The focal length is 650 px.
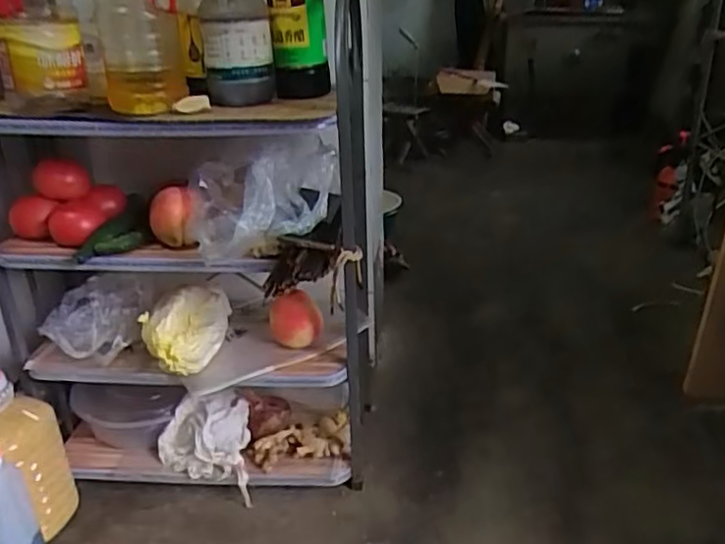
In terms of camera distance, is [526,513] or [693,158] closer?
[526,513]

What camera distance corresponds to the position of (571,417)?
42.49 inches

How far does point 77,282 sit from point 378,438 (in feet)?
1.76

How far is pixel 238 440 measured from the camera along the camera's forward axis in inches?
39.42

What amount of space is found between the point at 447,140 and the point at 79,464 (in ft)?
6.80

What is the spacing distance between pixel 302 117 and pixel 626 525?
0.72 meters

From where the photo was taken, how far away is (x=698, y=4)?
8.039ft

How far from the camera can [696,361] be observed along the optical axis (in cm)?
114.9

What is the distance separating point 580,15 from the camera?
2.47 m

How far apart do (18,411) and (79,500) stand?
196 mm

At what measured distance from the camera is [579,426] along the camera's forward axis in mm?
1063

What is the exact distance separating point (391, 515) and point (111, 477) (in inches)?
16.99

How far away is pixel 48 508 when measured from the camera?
92.8cm

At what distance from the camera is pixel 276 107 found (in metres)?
0.84

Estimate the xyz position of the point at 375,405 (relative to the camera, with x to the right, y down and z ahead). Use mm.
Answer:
(25, 243, 1191)

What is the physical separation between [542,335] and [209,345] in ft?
2.61

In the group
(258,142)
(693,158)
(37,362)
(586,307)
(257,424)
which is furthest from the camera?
(693,158)

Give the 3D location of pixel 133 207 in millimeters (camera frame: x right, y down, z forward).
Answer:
(-335, -94, 965)

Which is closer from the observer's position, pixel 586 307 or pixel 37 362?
pixel 37 362

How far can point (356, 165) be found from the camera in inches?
37.46

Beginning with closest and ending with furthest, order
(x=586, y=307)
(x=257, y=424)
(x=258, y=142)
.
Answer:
(x=258, y=142), (x=257, y=424), (x=586, y=307)

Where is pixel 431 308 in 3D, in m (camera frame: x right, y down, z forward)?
(0.152, 0.081, 1.426)

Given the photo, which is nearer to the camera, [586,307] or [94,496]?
[94,496]
